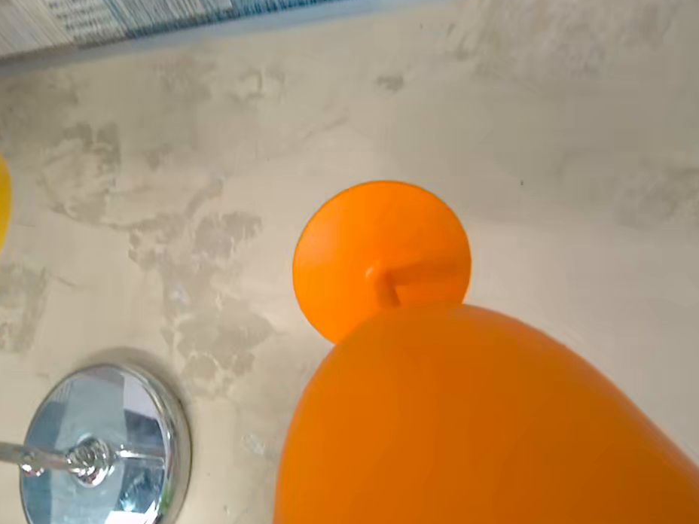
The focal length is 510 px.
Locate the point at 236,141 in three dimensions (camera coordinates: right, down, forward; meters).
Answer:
(-0.103, -0.100, 0.445)

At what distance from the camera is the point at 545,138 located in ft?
1.288

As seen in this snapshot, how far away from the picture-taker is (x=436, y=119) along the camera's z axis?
0.414 metres

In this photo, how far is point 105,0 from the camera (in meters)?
0.499

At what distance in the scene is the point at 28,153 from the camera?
0.496m

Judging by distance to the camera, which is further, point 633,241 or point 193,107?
point 193,107

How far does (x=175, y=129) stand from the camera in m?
0.464

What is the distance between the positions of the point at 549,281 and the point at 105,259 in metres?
0.358

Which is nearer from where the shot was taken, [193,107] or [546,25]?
[546,25]

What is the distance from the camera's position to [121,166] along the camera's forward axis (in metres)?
0.464

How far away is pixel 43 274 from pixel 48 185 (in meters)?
0.091

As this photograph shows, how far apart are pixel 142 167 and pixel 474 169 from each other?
292 millimetres

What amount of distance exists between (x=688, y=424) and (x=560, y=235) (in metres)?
0.125

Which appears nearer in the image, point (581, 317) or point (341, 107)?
point (581, 317)

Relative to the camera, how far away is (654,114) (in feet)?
1.259

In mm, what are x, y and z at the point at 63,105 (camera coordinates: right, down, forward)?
(-306, -156, 507)

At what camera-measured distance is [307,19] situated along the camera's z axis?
1.560 ft
